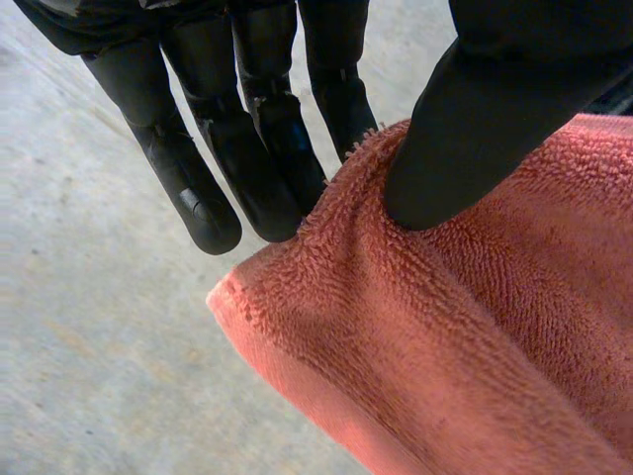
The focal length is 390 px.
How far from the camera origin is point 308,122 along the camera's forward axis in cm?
82.8

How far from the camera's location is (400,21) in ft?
3.034

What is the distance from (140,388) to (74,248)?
277mm

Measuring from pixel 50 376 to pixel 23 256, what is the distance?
21.5 centimetres

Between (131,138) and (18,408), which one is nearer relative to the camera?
(18,408)

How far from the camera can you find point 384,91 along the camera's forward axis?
88.0cm

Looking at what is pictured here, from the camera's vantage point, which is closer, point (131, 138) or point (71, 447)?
point (71, 447)

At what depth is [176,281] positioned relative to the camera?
0.719 metres

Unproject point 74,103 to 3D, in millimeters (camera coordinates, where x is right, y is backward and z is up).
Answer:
(-470, -746, 266)

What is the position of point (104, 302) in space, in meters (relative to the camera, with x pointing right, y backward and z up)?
(-0.381, -0.689, -0.110)

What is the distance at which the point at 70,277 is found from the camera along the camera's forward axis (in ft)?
2.252

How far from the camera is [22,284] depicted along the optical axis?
670 mm

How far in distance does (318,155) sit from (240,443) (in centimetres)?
57.3

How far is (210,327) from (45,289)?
0.293 m

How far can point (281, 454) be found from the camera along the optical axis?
0.696m

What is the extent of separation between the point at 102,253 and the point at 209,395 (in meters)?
0.322

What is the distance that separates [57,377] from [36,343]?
6.9 cm

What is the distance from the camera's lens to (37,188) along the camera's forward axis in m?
0.704

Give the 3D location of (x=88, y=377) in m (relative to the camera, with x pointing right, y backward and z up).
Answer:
(-0.394, -0.662, -0.235)

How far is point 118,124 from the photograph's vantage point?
75.4cm
